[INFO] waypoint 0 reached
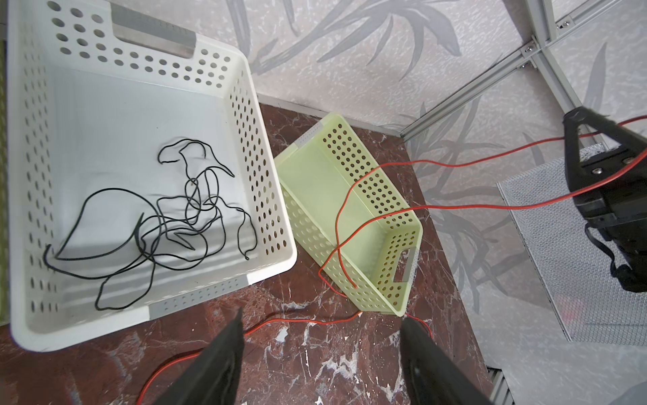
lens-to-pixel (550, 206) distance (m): 0.502
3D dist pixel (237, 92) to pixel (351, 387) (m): 0.457
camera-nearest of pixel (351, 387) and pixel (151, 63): pixel (151, 63)
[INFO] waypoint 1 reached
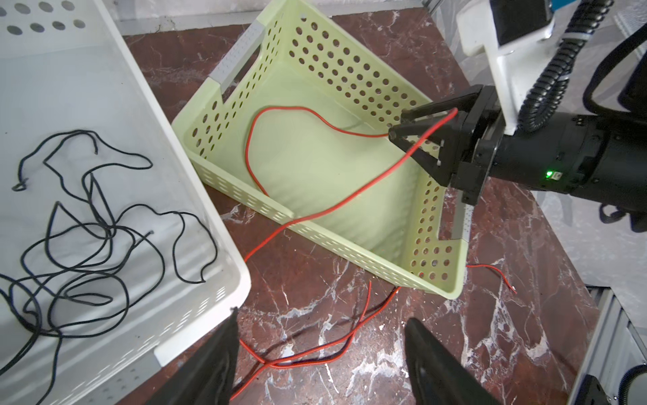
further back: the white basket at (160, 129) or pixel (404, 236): pixel (404, 236)
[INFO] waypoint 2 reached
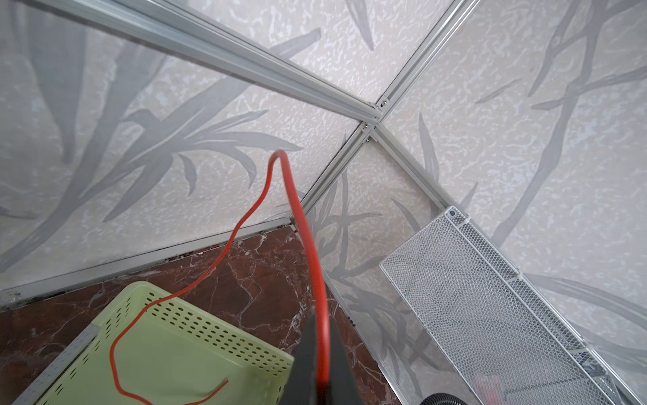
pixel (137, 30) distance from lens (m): 0.175
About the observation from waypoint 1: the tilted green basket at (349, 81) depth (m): 0.301
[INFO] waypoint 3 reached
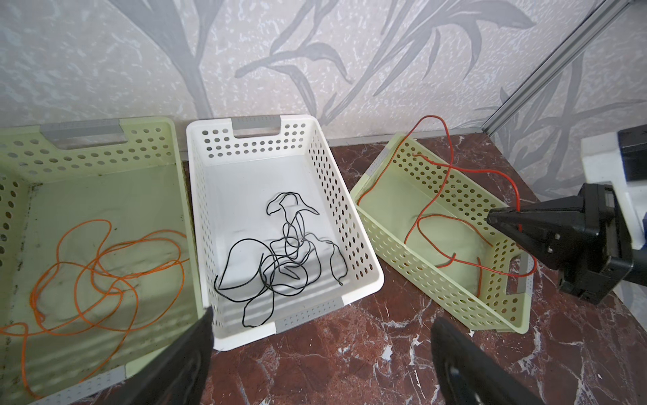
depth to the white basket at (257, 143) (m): 0.407
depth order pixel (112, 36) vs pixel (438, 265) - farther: pixel (438, 265)
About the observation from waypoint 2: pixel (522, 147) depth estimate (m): 0.430
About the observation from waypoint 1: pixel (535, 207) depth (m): 0.468
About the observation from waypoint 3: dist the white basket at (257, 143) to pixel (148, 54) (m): 0.177
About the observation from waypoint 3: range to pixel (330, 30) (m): 0.352
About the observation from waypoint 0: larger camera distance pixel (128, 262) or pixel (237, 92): pixel (237, 92)
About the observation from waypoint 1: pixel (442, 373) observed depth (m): 0.065
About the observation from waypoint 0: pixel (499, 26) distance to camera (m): 0.491
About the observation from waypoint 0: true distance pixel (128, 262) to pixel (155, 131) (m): 0.156
